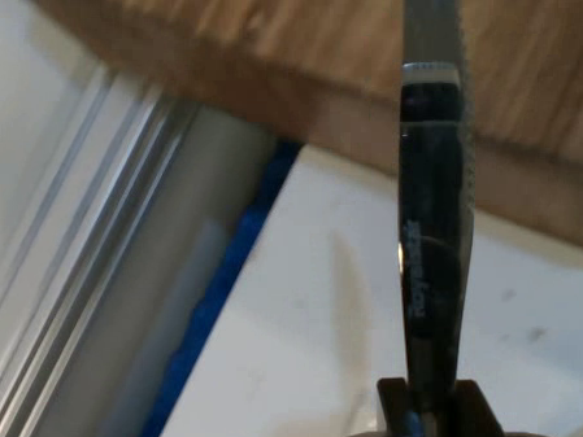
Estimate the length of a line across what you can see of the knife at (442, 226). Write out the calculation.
Physical span: about 1.5 cm
Edges: (399, 226), (471, 226)
Apparent span = 471 - 399 = 72 px
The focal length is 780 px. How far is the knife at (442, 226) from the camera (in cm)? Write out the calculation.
Distance from the camera = focal length * physical span / apparent span = 780 * 1.5 / 72 = 16.2 cm
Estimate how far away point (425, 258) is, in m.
0.167
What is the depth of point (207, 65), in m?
0.470
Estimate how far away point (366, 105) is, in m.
0.392
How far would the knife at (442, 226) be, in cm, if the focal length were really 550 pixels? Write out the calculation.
Distance from the camera = focal length * physical span / apparent span = 550 * 1.5 / 72 = 11.5 cm
